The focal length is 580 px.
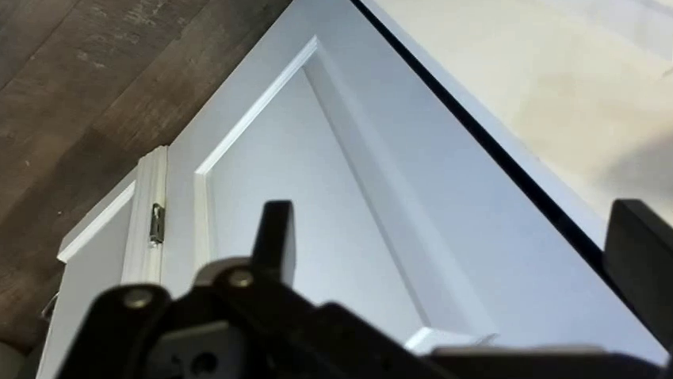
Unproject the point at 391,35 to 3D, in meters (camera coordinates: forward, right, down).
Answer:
(0.707, 0.067, -0.190)

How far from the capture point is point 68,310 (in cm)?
99.2

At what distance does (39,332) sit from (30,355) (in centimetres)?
5.5

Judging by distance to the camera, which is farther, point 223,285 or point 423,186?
point 423,186

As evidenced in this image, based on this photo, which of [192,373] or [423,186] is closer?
[192,373]

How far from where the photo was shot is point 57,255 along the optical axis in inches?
47.13

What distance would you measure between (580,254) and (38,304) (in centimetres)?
125.2

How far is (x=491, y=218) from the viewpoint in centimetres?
42.0

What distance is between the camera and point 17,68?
102.9cm

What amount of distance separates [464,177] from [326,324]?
385mm

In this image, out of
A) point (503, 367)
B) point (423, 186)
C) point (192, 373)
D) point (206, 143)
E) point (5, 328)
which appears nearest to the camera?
point (503, 367)

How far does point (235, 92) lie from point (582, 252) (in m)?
0.768

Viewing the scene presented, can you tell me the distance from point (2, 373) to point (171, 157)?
0.586 metres

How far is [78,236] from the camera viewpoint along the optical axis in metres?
1.161

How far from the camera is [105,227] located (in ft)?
3.648

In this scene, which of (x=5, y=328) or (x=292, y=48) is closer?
(x=292, y=48)

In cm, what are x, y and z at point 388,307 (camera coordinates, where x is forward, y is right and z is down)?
(45.2, 4.0, 9.1)

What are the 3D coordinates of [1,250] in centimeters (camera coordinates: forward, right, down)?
(120.7, -68.5, 12.5)

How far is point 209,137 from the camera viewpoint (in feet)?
3.267

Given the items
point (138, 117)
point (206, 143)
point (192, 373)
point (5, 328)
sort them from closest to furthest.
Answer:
point (192, 373), point (206, 143), point (138, 117), point (5, 328)

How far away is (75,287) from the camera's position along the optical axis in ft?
3.393

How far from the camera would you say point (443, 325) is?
0.404 metres

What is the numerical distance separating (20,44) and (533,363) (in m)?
1.118
